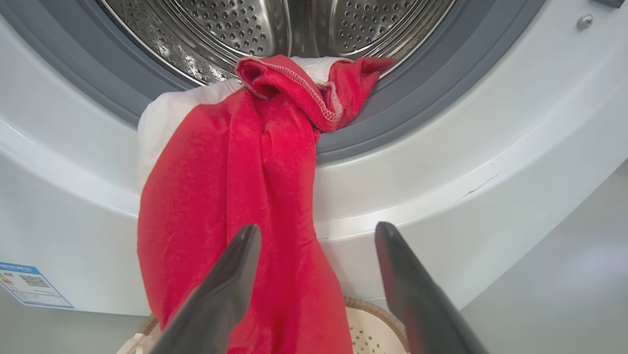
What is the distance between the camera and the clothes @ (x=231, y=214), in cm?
about 20.6 cm
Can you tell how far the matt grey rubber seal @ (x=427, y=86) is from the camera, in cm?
about 20.6 cm
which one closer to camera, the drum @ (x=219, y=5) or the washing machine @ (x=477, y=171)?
the washing machine
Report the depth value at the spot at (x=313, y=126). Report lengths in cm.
about 22.0 cm
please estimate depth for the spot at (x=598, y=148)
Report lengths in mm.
about 220 mm
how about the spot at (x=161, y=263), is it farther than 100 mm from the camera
yes
